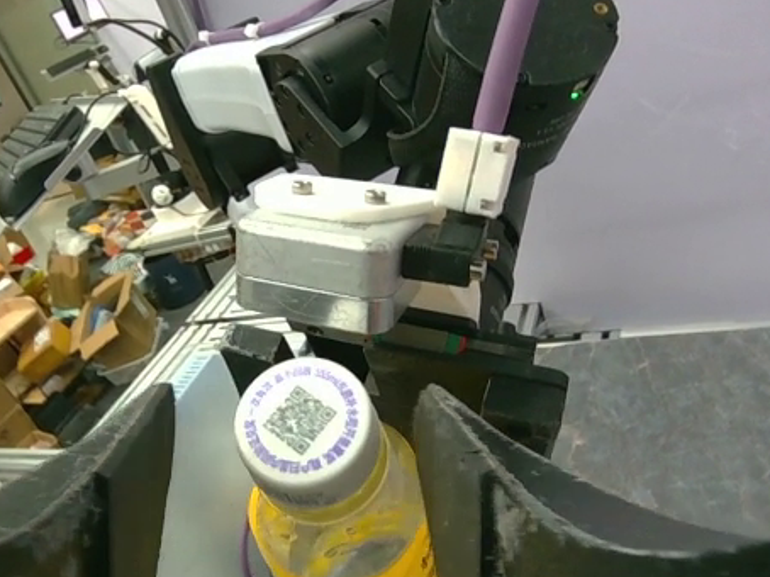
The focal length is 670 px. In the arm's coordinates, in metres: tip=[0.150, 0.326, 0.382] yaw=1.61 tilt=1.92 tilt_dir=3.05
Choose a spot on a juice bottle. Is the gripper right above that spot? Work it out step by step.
Juice bottle: at (338, 525)
Spot straight below the gripper: (294, 398)
Gap right in the image ≈ 0.001 m
Gap up in the image ≈ -0.012 m
Image right, in the arm's axes = (cos(yaw), sin(yaw)) = (cos(1.61), sin(1.61)) = (-0.039, 0.999)
Image up, in the arm's axes = (-sin(yaw), cos(yaw)) = (-0.999, -0.039)
Move = gap right × image right + gap up × image up = 0.001 × (-0.039, 0.999) + (-0.012) × (-0.999, -0.039) = (0.012, 0.001) m
New position = tip + move = (0.150, 0.326) + (0.012, 0.001) = (0.162, 0.327) m
Distance to move = √(0.012² + 0.001²) = 0.012 m
Lined up (within 0.02 m)? 0.012 < 0.02, so yes
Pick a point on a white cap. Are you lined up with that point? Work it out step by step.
White cap: at (309, 435)
Spot straight below the gripper: (294, 398)
Gap right in the image ≈ 0.003 m
Gap up in the image ≈ -0.015 m
Image right, in the arm's axes = (cos(yaw), sin(yaw)) = (cos(1.61), sin(1.61)) = (-0.039, 0.999)
Image up, in the arm's axes = (-sin(yaw), cos(yaw)) = (-0.999, -0.039)
Move = gap right × image right + gap up × image up = 0.003 × (-0.039, 0.999) + (-0.015) × (-0.999, -0.039) = (0.015, 0.004) m
New position = tip + move = (0.150, 0.326) + (0.015, 0.004) = (0.165, 0.330) m
Distance to move = √(0.015² + 0.004²) = 0.016 m
Lined up (within 0.02 m)? 0.016 < 0.02, so yes
